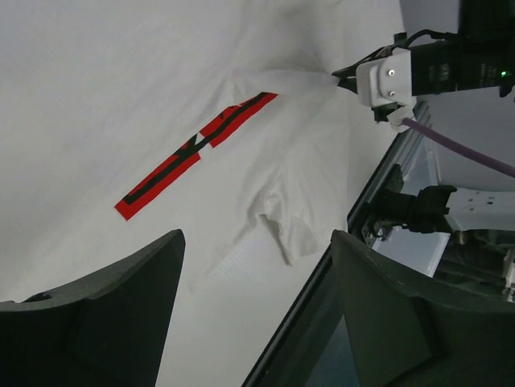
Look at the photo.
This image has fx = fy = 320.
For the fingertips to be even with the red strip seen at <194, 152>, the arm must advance 7 inches.
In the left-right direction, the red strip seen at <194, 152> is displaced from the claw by 3 inches to the left.
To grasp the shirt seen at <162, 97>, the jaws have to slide left.
